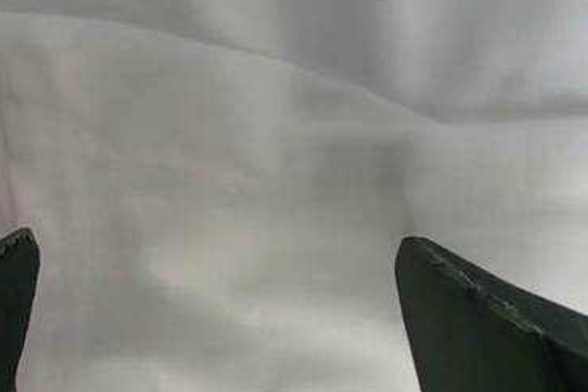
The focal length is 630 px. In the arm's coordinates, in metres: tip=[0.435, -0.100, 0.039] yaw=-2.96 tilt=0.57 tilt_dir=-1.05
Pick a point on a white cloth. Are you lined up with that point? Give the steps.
White cloth: at (456, 0)
Going straight down, the gripper lands at: (232, 227)
Error right in the picture ≈ 0.049 m
Error up in the picture ≈ 0.057 m
Picture right, in the arm's axes = (cos(yaw), sin(yaw)) = (cos(-2.96), sin(-2.96)) = (-0.984, -0.181)
Picture up, in the arm's axes = (-sin(yaw), cos(yaw)) = (0.181, -0.984)
Move = error right × picture right + error up × picture up = 0.049 × (-0.984, -0.181) + 0.057 × (0.181, -0.984) = (-0.038, -0.065) m
Goal = tip + move = (0.435, -0.100) + (-0.038, -0.065) = (0.397, -0.165) m
Distance to move = √((-0.038)² + (-0.065)²) = 0.075 m
Lined up (within 0.02 m)? 0.075 ≥ 0.02, so no
